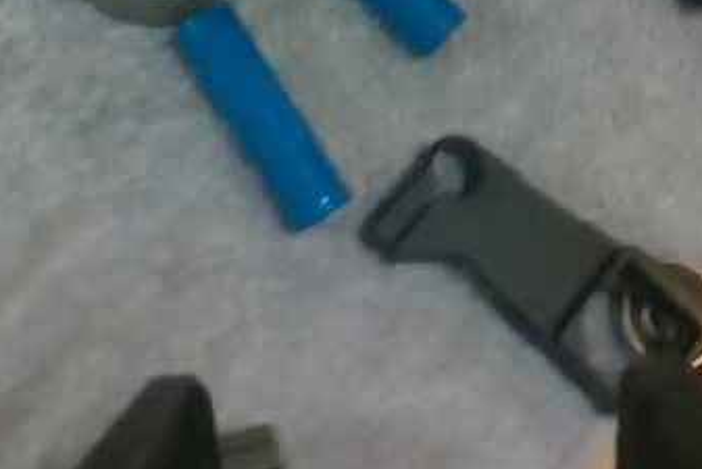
<question>Tell me which way the blue cylinder at (236, 78) should move sideways to be centred in the frame.</question>
<answer>Right.</answer>
<question>Does the blue cylinder at (236, 78) have a width smaller than 1.5in? Return a boolean.</question>
<answer>True</answer>
